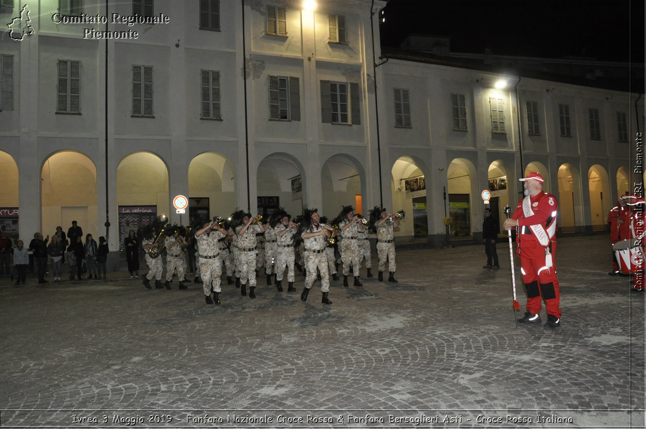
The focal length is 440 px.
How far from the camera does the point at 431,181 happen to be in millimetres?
27344

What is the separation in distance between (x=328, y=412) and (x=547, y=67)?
2222 inches

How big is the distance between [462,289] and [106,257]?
1364 centimetres

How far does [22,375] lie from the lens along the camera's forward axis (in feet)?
18.1

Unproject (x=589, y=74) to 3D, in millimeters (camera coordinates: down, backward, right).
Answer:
(-13472, -42125, 25569)

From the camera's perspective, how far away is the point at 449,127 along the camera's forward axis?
92.5 ft

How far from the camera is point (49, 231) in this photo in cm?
2338

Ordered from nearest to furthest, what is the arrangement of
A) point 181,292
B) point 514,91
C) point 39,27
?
point 181,292 → point 39,27 → point 514,91

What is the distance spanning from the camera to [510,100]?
3050cm

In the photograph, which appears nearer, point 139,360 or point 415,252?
point 139,360

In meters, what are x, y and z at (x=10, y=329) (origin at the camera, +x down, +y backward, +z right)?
(2.17, -8.26, -5.88)

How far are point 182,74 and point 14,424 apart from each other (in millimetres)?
20529

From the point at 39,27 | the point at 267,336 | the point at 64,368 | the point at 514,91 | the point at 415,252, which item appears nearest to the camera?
the point at 64,368

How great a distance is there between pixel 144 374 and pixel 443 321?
4.70 m

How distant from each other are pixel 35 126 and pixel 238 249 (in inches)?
554

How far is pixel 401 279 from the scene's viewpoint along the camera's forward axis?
1347cm

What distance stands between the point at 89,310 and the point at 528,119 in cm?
3039

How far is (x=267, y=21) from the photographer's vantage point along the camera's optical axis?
23.9m

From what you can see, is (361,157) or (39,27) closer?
(39,27)

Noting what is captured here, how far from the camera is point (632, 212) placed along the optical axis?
418 inches

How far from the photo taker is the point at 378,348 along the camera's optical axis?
6023mm

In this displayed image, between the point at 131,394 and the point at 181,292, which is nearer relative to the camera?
the point at 131,394

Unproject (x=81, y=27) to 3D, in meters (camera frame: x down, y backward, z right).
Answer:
(-8.89, -20.84, -11.46)
